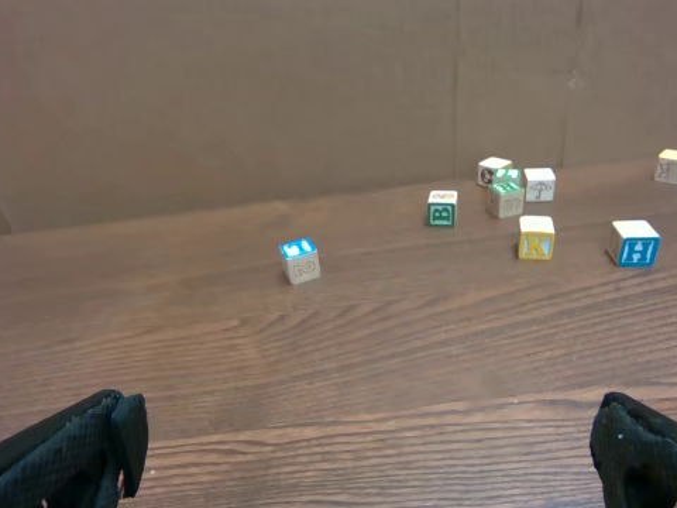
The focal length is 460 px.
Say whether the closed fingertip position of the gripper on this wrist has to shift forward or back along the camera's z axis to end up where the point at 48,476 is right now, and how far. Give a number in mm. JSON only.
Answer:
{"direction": "back", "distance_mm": 25}

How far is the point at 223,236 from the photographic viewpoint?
55.3 cm

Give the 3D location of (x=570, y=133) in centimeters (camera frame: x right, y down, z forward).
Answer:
(30.8, -16.0, 59.6)

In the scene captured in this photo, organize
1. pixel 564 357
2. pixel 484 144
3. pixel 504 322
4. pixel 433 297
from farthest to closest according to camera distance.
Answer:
pixel 484 144, pixel 433 297, pixel 504 322, pixel 564 357

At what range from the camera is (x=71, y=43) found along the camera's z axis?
55.9 cm

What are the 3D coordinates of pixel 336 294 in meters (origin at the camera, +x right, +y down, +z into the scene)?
(-0.002, 0.037, 0.422)

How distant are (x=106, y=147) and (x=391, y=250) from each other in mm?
420

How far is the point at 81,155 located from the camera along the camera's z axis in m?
0.63

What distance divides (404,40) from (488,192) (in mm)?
208

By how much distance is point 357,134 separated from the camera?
1.976 feet

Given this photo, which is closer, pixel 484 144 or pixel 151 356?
pixel 151 356

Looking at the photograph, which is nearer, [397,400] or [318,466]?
[318,466]

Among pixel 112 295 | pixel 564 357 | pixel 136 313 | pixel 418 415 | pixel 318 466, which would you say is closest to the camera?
pixel 318 466

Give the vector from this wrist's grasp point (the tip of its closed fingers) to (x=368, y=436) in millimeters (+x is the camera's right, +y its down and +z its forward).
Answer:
(17, 80, 190)

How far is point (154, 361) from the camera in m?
0.37

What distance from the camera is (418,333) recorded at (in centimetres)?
36.1

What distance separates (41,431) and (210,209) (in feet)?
1.99

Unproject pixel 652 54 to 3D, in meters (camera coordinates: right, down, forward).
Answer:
(0.387, -0.246, 0.548)

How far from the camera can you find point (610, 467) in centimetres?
8.5

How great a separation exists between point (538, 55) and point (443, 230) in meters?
0.26

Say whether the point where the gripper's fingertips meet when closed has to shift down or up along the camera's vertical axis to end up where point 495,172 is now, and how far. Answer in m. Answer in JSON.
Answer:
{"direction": "up", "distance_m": 0.131}

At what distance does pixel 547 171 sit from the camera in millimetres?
526

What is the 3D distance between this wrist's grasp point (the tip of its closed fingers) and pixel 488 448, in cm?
20.8

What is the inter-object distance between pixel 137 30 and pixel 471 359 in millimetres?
527

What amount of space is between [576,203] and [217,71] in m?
0.46

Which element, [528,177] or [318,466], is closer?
[318,466]

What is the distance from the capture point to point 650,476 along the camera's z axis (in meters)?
0.07
